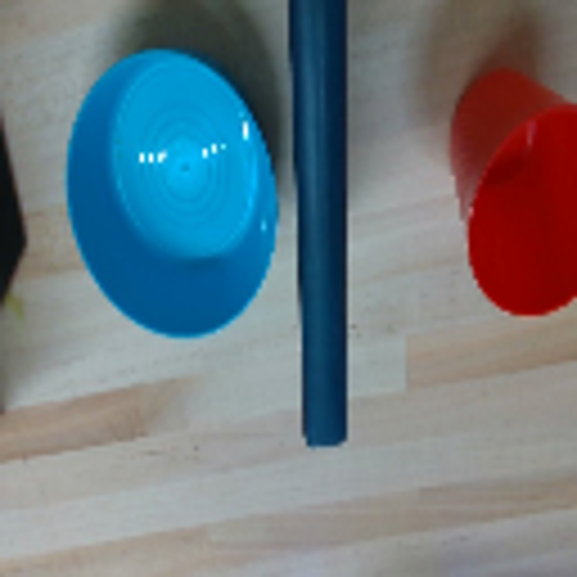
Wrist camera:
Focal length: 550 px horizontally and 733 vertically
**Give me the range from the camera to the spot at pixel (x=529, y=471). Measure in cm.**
Looks like 42.6 cm.

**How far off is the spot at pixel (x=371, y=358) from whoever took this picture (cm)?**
Maybe 39.1 cm.

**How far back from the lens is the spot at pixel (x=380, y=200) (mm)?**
349 mm from the camera.

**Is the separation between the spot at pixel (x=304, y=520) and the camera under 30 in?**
Yep

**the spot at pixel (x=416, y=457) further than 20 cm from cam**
Yep

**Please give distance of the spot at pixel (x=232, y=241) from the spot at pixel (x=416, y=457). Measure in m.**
Looks like 0.191 m.

